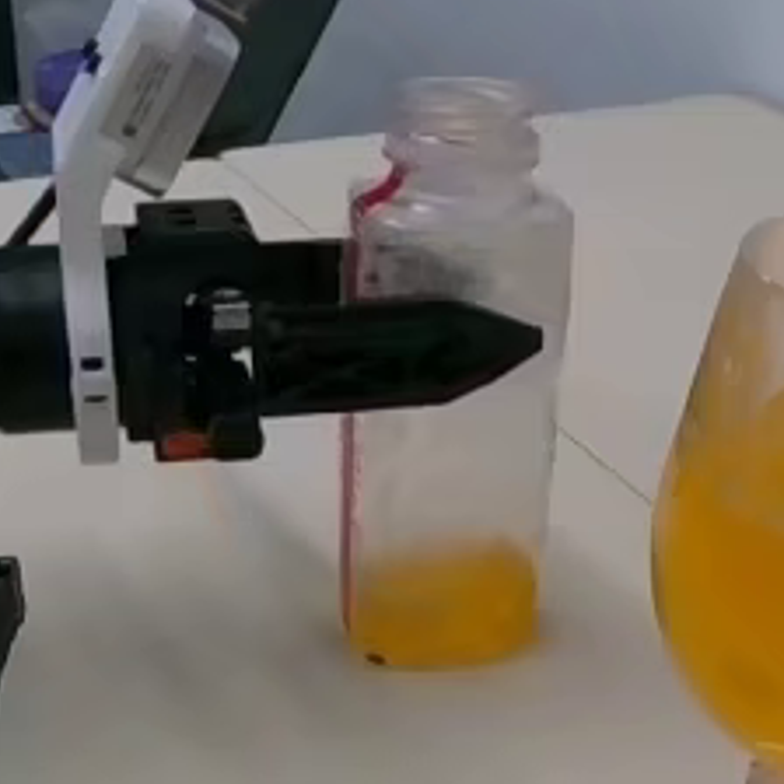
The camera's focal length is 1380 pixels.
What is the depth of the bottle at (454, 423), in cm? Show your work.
Real size ≈ 16.7 cm
Endpoints: (447, 667), (465, 79)
Apparent size = √((465 - 447)² + (667 - 79)²) = 588 px
Distance = focal length · real size / apparent size = 1380 · 16.7 / 588 = 39.2 cm
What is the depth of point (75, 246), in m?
0.326
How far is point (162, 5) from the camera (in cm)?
30.9
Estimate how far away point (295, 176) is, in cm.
78.1
